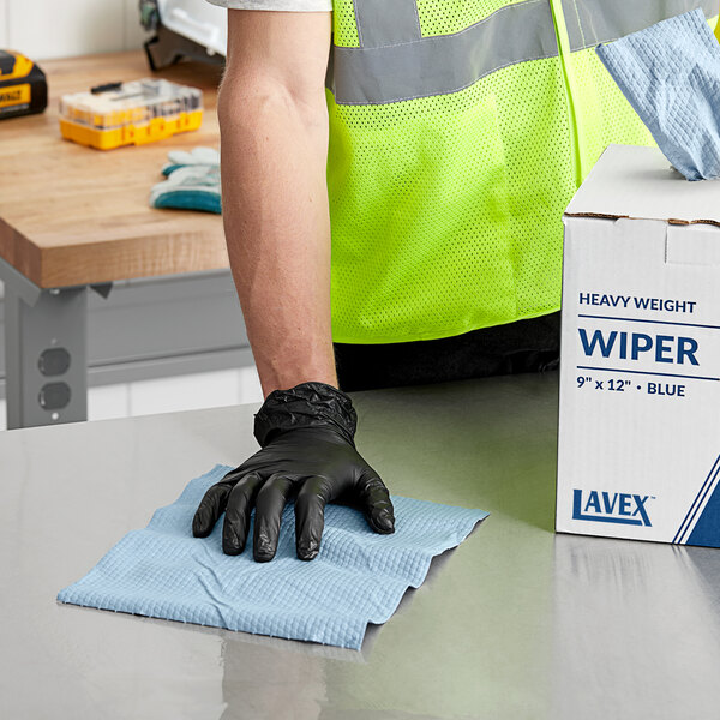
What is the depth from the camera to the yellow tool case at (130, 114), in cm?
407.5
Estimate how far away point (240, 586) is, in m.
2.263
